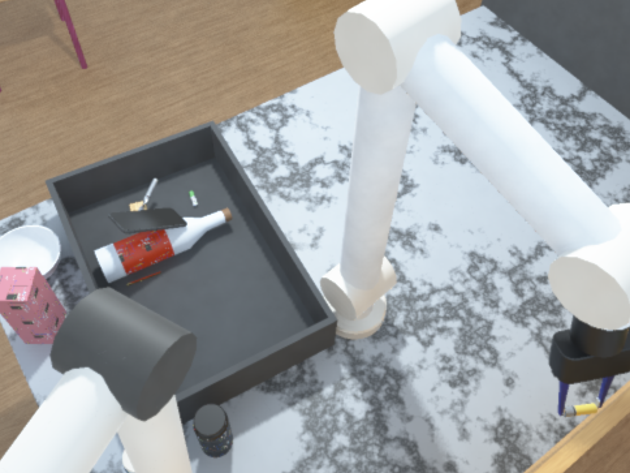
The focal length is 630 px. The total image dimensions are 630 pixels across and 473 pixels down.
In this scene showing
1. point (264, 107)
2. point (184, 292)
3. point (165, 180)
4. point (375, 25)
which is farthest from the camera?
point (264, 107)

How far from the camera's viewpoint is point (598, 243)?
712 mm

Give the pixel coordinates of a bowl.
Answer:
(26,250)

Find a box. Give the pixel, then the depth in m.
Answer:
(27,304), 1.173 m

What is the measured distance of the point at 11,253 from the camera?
1413mm

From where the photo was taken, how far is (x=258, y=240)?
4.822ft

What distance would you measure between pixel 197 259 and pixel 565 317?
838 mm

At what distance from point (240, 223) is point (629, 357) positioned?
91.7 centimetres

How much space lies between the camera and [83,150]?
8.673ft

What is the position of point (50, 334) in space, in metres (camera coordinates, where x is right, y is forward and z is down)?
(-0.529, 1.282, 0.194)

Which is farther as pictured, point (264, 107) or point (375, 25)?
point (264, 107)

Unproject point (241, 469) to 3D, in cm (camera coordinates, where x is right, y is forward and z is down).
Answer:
(-13.7, 119.7, 43.4)

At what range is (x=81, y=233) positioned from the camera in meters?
1.465

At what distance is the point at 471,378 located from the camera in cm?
130.4

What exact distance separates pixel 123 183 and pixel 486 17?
124.5 cm

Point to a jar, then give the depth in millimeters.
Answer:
(212, 430), 1097 millimeters

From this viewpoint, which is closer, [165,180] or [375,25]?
[375,25]

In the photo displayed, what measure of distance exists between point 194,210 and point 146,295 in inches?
9.48

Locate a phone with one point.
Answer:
(147, 220)

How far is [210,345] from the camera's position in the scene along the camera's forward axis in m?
1.325

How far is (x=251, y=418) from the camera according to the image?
1.248 m
